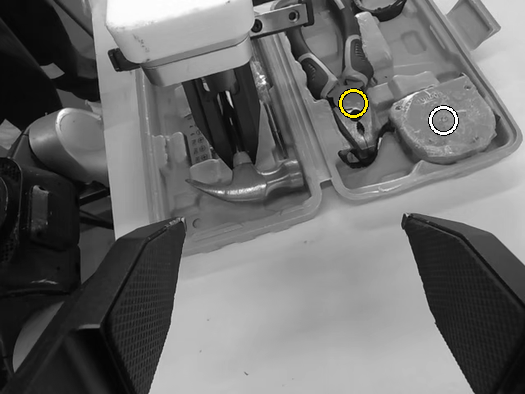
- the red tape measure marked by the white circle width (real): 57 millimeters
